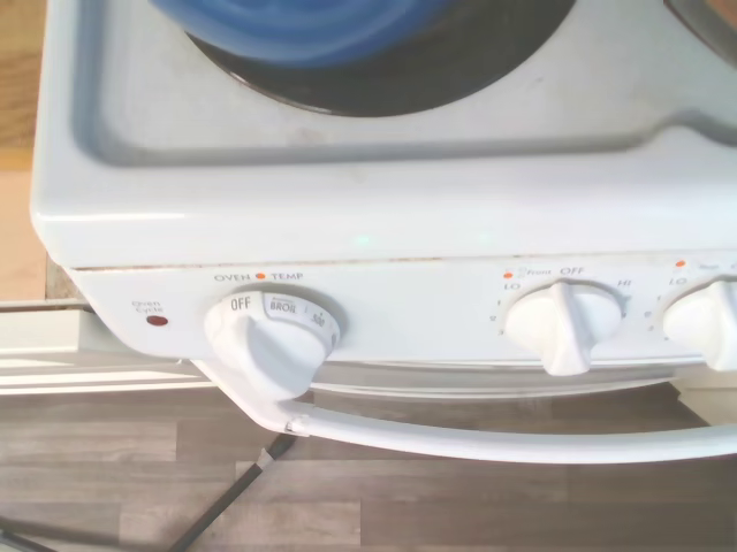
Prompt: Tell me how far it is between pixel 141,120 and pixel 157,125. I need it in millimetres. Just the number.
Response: 7

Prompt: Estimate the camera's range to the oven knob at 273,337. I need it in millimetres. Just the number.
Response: 293

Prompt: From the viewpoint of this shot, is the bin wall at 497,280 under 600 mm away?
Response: Not found

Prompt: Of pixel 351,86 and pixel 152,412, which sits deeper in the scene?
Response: pixel 152,412

